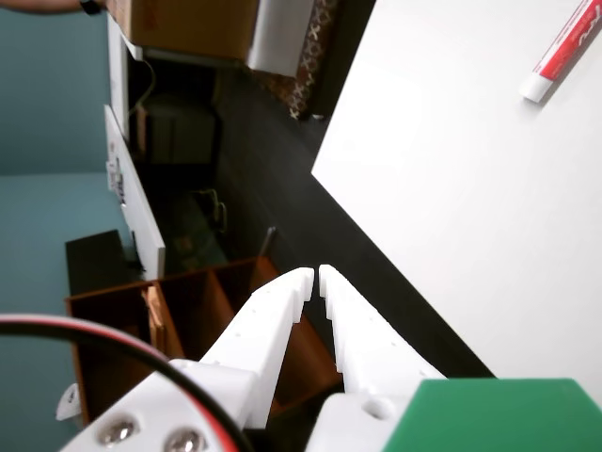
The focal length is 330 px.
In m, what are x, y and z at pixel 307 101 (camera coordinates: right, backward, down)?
(0.020, -0.862, -0.341)

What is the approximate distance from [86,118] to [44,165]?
0.746 metres

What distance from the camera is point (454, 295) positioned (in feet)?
1.197

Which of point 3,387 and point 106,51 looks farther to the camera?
point 106,51

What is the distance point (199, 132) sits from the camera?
10.789 feet

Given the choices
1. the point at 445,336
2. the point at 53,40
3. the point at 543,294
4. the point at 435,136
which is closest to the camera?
the point at 543,294

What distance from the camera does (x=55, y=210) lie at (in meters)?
3.460

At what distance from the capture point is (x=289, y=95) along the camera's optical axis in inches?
35.30

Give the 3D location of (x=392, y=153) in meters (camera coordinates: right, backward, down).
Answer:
(0.116, -0.407, -0.096)

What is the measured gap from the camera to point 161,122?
121.96 inches

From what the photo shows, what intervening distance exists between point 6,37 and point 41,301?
2.420 meters

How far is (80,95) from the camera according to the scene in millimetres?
3606

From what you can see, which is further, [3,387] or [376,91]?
[3,387]

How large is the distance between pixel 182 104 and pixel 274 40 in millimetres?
2835

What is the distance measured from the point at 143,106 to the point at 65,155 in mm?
1621

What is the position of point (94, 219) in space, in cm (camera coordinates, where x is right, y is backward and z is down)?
(-218.8, -349.9, -11.4)

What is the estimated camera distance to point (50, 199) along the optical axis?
356.0 centimetres

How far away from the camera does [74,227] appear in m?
3.357

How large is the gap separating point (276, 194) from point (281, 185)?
0.104m

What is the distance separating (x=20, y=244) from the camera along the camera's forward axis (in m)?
3.045

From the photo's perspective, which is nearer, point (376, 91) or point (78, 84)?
point (376, 91)

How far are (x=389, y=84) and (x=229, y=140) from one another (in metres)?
2.744

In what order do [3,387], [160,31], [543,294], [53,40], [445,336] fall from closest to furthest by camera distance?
1. [543,294]
2. [160,31]
3. [445,336]
4. [3,387]
5. [53,40]
